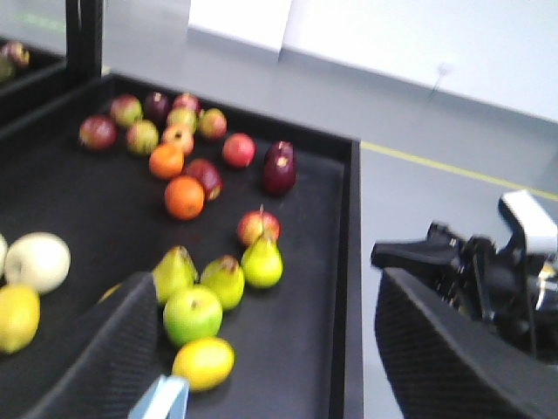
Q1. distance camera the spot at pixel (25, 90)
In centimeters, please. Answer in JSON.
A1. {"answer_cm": 102.9}

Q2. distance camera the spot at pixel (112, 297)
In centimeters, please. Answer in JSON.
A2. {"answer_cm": 10.2}

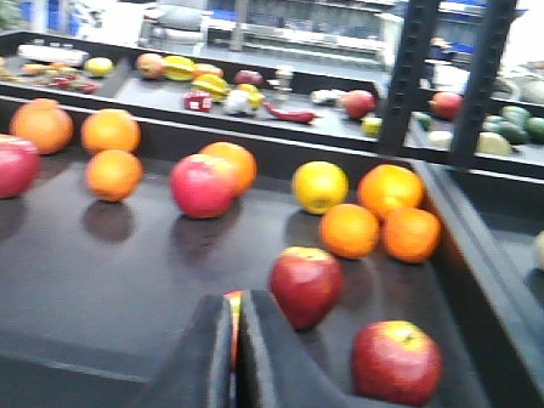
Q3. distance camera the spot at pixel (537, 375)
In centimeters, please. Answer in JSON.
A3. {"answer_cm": 51.6}

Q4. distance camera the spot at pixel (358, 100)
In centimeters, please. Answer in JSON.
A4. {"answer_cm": 159.1}

